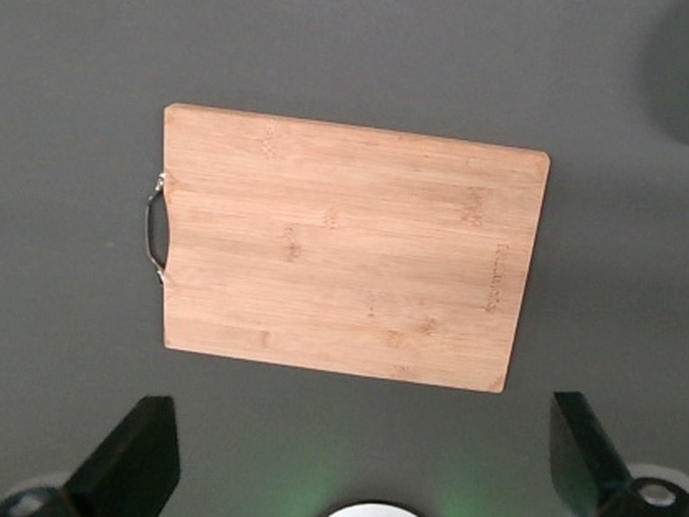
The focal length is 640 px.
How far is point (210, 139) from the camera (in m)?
0.551
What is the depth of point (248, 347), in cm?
61.4
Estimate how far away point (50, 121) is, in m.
0.563
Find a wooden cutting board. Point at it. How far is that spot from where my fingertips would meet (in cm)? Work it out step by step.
Where the fingertips would meet: pixel (366, 435), depth: about 16.4 cm
Wooden cutting board: pixel (337, 248), depth: about 57.6 cm
Ahead = object depth - fingertip depth = 57.6 - 16.4 = 41.2 cm
Right of the fingertips: about -5.1 cm
Down from the fingertips: about -1.3 cm
Total distance = sqrt(ahead^2 + right^2 + down^2) = sqrt(41.2^2 + (-5.1)^2 + (-1.3)^2) = 41.5 cm
